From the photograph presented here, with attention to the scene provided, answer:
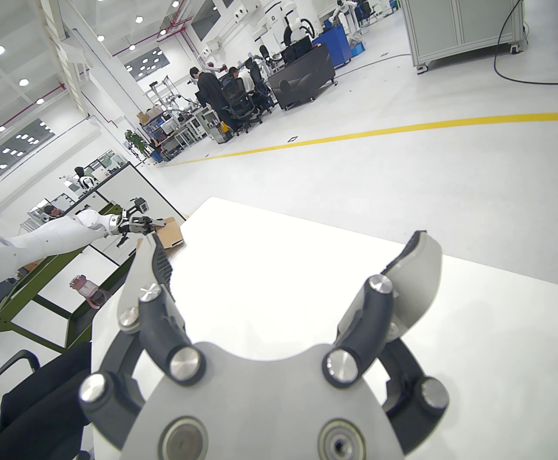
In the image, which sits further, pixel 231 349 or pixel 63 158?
pixel 63 158

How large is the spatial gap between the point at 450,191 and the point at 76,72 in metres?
6.742

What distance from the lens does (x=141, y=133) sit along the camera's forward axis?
487.0 cm

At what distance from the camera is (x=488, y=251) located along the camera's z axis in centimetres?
75.2

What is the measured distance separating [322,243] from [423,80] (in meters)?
2.741

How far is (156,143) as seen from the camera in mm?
4968

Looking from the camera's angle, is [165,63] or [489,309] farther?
[165,63]

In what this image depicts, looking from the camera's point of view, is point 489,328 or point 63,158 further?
point 63,158

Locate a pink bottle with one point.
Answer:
[87, 289]

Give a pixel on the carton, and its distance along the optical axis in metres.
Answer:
[171,232], 0.721 metres

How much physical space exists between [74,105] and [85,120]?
1.667 feet

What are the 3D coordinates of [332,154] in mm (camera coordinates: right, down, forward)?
(513, -583, 1948)

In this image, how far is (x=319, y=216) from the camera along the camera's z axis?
1.420 m

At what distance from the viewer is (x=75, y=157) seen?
15.194 ft

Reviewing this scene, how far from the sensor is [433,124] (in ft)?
4.937

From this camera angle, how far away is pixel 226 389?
5.1 cm

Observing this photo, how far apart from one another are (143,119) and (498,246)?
609.4cm

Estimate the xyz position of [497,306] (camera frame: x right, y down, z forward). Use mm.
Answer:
(231, 96, 198)

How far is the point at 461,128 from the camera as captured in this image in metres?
1.324
